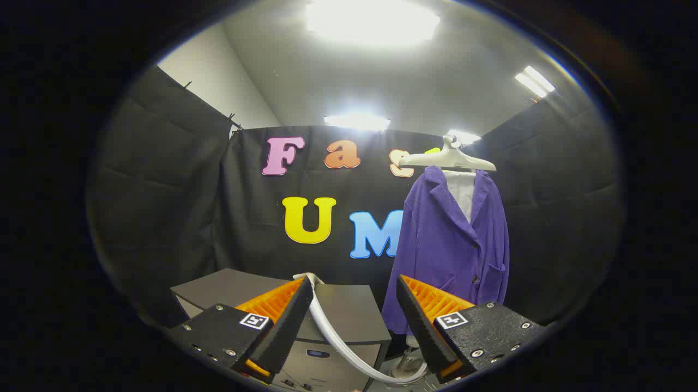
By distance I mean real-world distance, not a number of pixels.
| est. distance the spot at (271, 95) to the spot at (246, 264) | 256.0 cm. |
| distance from camera to the dark cabinet at (349, 310) | 34.8 cm. |
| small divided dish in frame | No. |
